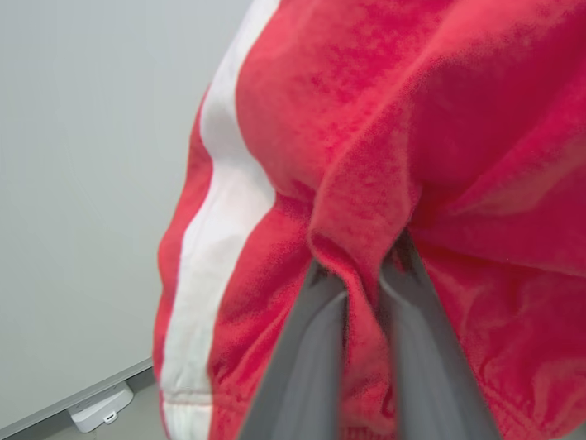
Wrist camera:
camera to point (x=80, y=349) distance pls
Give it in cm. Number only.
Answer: 72
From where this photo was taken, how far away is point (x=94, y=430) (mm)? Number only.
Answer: 748
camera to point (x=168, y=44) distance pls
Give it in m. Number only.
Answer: 0.56
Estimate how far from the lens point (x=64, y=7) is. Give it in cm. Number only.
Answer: 50
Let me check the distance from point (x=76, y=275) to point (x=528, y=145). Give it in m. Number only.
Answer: 0.69
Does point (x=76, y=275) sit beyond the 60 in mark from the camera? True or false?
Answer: false
